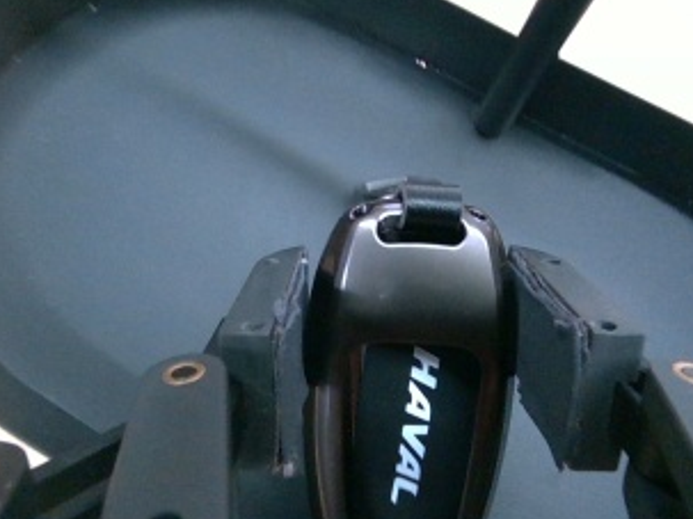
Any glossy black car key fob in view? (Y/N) Y
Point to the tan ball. not in view
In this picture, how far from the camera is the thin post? approx. 132 mm
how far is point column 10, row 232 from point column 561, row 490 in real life approx. 179 mm
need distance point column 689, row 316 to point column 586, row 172 approx. 56 mm
